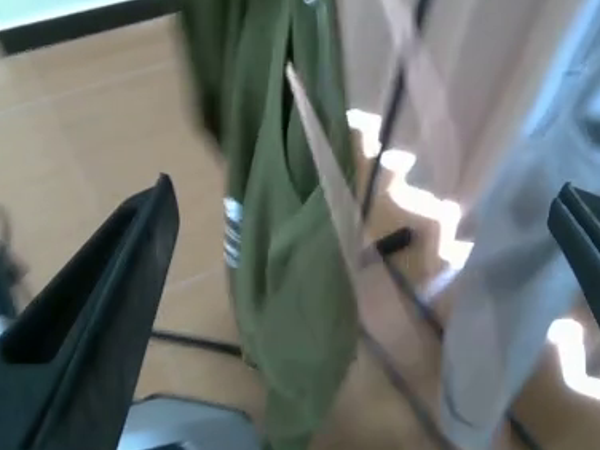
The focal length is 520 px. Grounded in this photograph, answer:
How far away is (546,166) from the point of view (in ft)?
1.433

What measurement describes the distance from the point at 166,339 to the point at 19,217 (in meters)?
0.530

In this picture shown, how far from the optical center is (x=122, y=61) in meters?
1.711

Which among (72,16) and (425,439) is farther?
(72,16)

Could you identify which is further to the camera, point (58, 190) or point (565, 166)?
point (58, 190)

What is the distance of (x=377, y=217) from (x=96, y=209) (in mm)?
742

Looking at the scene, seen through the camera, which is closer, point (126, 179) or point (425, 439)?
point (425, 439)

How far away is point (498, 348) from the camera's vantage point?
1.994 feet

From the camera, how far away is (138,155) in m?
1.495

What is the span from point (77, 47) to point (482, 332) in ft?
5.404

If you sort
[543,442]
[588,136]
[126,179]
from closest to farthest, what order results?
[588,136] < [543,442] < [126,179]

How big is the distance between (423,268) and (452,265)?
7.5cm

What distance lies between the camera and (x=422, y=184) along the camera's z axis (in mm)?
1448

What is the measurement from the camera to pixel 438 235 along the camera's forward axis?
133.7cm

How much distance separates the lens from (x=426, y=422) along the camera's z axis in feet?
3.514

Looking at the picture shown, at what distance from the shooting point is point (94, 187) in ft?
4.685

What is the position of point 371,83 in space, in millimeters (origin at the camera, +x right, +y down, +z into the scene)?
(195, -383, 1386)

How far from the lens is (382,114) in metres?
1.417

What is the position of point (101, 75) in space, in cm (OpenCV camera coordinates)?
(-63.1, -47.8, 167.6)

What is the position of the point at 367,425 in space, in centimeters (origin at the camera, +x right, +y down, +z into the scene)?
(14.5, 42.0, 107.7)

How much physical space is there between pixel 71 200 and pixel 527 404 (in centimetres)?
122.8

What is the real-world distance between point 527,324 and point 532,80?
0.556 m

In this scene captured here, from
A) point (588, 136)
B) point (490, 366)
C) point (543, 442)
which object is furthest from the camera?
point (543, 442)
